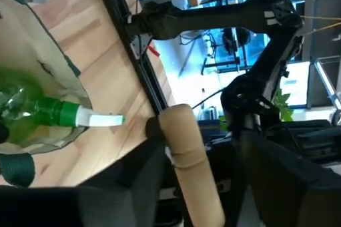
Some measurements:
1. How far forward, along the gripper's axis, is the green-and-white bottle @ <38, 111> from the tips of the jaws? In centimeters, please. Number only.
13.3
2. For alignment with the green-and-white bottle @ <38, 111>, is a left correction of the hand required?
yes
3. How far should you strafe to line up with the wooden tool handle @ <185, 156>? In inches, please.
0.5 left
